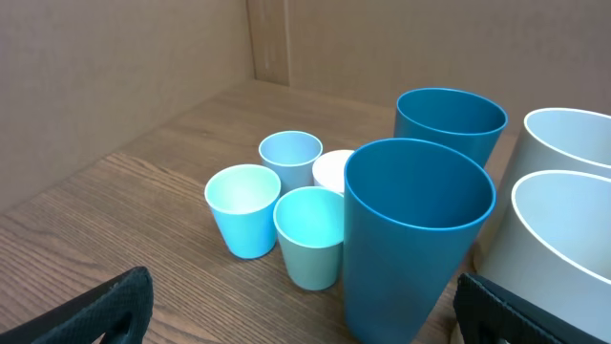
Distance (the pale blue cup at x=289, y=148, the dark blue cup at x=451, y=118):
196 mm
nearer the camera, the pale blue cup at x=289, y=148 or the dark blue cup at x=451, y=118:
The dark blue cup
camera-to-light blue cup at x=242, y=187 distance:
352 mm
required jaw opening for the light blue cup at x=242, y=187:
57 mm
max dimension of the light blue cup at x=242, y=187:
102 mm
